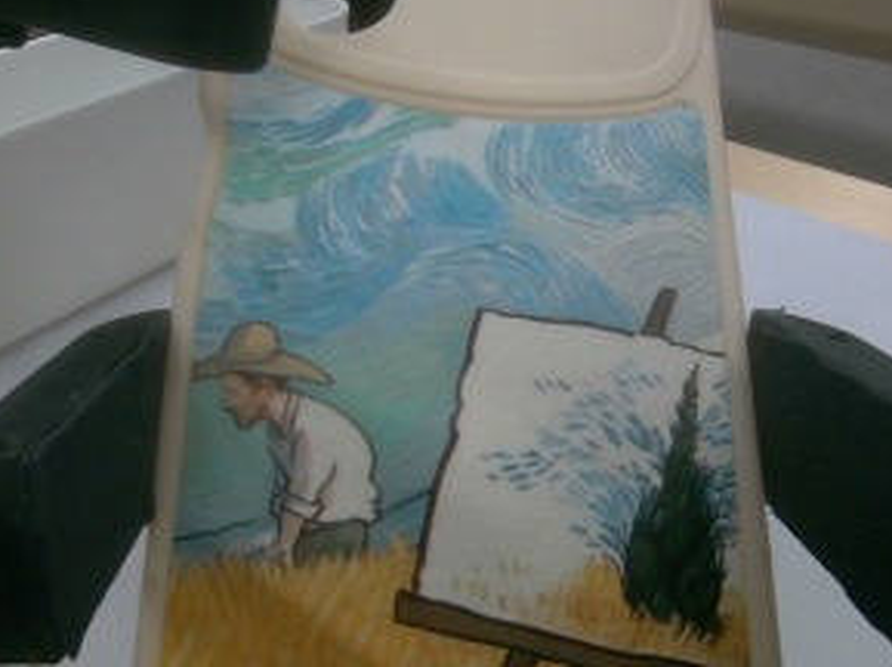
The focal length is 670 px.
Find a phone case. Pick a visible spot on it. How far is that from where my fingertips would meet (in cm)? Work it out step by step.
Where the fingertips would meet: pixel (449, 348), depth ≈ 11.2 cm
Phone case: pixel (458, 483), depth ≈ 7.2 cm
Forward = object depth − fingertip depth = 7.2 − 11.2 = -4.0 cm
Right of the fingertips ≈ -0.2 cm
Down from the fingertips ≈ 1.2 cm
Total distance = √(forward² + right² + down²) = √((-4.0)² + (-0.2)² + 1.2²) = 4.2 cm
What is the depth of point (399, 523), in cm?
7.2
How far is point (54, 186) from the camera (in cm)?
27.5
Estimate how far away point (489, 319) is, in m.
0.08
